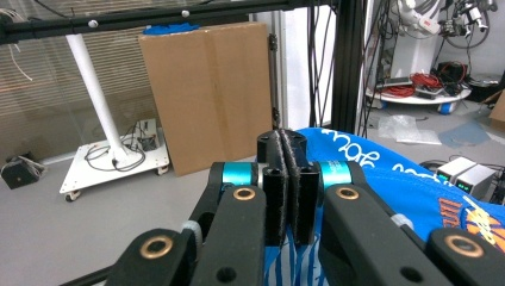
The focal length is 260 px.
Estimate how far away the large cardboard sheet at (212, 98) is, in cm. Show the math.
True size ≈ 72.2 cm
Opposite edges: (156, 106), (270, 90)
Size in the image = √((270 - 156)² + (106 - 90)²) = 115 px
Depth = focal length · true size / size in the image = 260 · 72.2 / 115 = 163.2 cm
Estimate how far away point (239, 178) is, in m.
0.09
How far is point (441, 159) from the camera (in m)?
1.69
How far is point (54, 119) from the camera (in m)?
1.94
